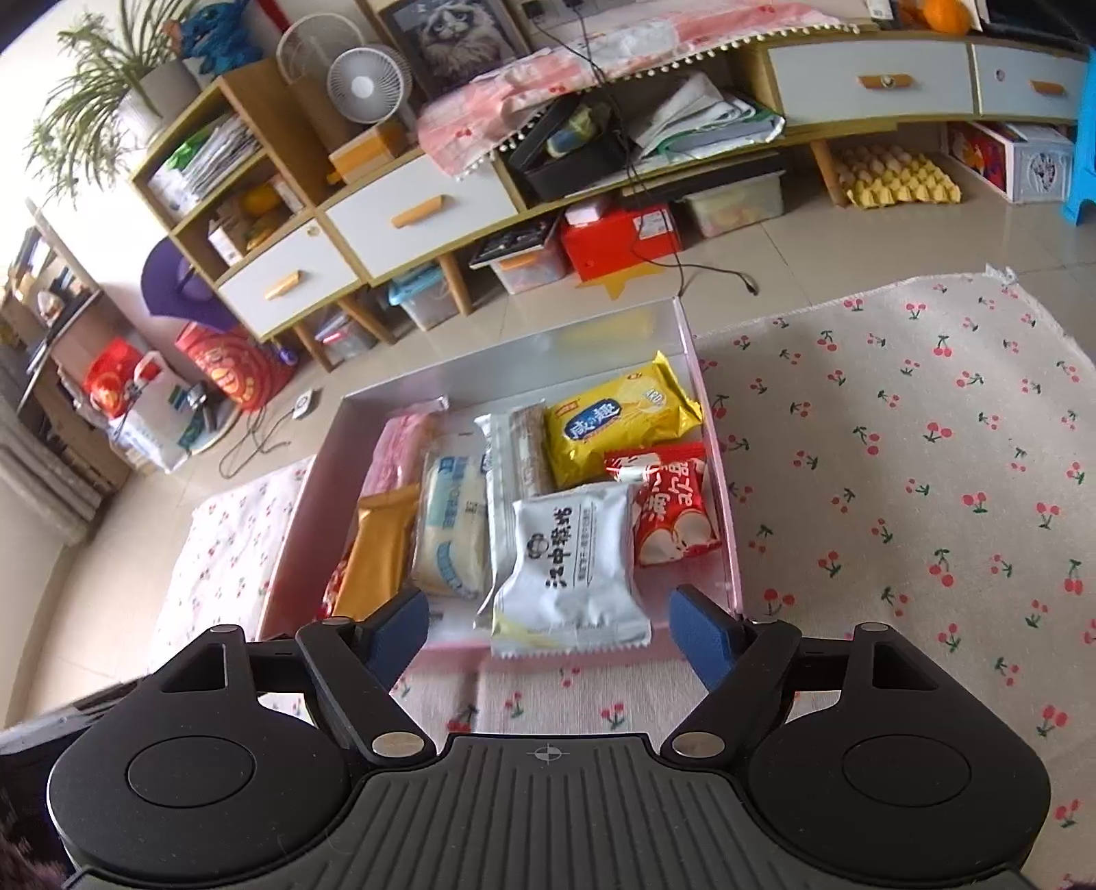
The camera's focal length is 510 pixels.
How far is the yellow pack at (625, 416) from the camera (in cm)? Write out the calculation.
True span ≈ 8.3 cm
Opposite edges: (546, 457), (682, 388)
Span in pixels = √((682 − 546)² + (457 − 388)²) = 153 px
Distance from the camera = focal length × true span ÷ span in pixels = 510 × 8.3 ÷ 153 = 27.7 cm
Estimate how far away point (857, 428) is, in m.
0.229
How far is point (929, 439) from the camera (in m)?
0.206
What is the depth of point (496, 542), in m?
0.239
